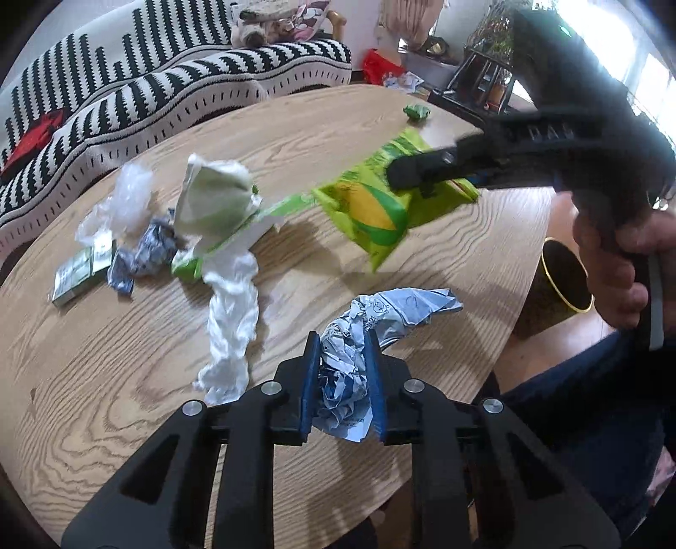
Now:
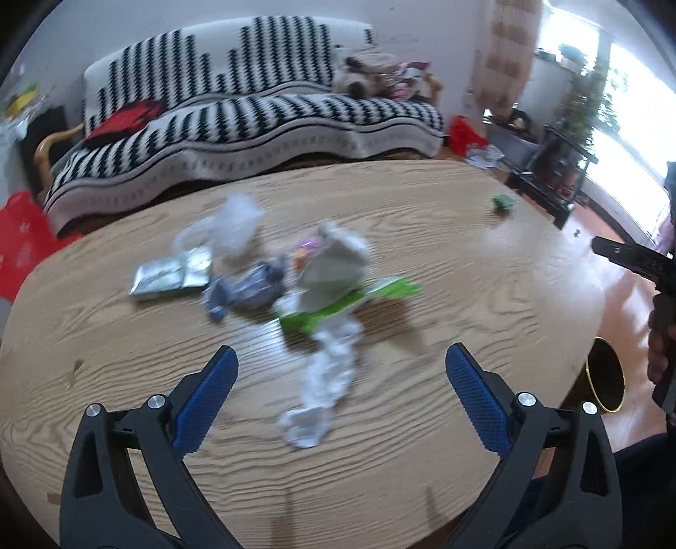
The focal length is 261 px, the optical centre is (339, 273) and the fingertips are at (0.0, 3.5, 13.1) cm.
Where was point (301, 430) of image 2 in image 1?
[218, 390]
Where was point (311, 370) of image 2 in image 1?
[209, 319]
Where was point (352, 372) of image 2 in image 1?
[256, 310]
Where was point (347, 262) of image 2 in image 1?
[223, 190]
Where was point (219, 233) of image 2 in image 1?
[114, 208]
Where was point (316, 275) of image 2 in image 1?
[191, 213]
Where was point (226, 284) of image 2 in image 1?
[125, 256]
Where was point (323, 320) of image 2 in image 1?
[206, 260]
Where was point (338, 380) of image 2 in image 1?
[243, 324]
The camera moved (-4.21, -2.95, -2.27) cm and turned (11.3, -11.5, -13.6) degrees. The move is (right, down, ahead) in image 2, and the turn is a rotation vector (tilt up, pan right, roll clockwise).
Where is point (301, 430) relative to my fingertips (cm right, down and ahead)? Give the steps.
In image 1: (218, 390)
Lens distortion: too large to triangulate
Estimated depth ≈ 17.5 cm
Right of the camera ≈ -2.9 cm
Down from the camera ≈ 12.2 cm
Offset = (right, down, depth) − fingertips = (-2.9, 12.2, 17.5) − (0.0, 3.5, 13.1) = (-2.9, 8.7, 4.4) cm
Between the fingers? no
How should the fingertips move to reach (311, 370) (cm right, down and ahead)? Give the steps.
In image 1: (209, 319)
Lens distortion: too large to triangulate
Estimated depth ≈ 19.9 cm
Right of the camera ≈ -2.3 cm
Down from the camera ≈ 7.8 cm
Offset = (right, down, depth) − fingertips = (-2.3, 7.8, 19.9) − (0.0, 3.5, 13.1) = (-2.3, 4.3, 6.8) cm
Between the fingers? no
